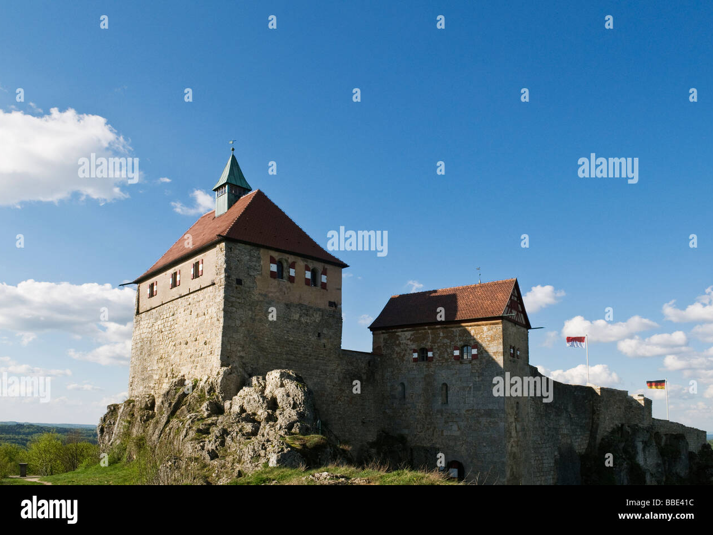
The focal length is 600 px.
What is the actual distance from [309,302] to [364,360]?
5.23 m

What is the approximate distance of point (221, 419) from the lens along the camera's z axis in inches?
983

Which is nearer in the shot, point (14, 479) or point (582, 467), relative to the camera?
point (14, 479)

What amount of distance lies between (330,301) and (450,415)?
9.03m

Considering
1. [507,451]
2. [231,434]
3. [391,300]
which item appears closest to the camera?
[231,434]

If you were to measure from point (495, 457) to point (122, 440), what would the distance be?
1917 cm

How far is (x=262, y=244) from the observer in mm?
30710

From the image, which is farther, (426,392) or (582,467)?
(582,467)

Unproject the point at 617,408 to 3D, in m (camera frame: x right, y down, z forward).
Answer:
(19.63, 10.60, 45.32)

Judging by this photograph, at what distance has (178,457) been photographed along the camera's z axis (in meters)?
23.3

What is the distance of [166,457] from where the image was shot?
23775 millimetres

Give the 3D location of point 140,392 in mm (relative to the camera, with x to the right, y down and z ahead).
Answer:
(-12256, 7101, 34203)

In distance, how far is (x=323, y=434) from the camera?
26267 mm

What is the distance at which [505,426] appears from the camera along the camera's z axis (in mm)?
31130

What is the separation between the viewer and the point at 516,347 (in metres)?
33.8

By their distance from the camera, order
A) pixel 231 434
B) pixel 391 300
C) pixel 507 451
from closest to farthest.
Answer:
pixel 231 434
pixel 507 451
pixel 391 300

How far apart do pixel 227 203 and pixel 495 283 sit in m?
16.1

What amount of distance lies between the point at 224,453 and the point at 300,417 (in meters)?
3.37

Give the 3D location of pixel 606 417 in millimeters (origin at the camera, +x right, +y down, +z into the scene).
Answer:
(18175, 10887, 43757)

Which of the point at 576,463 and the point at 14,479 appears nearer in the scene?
the point at 14,479

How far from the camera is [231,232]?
29727 millimetres

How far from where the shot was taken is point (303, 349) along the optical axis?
104ft

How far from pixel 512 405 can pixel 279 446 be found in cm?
1522
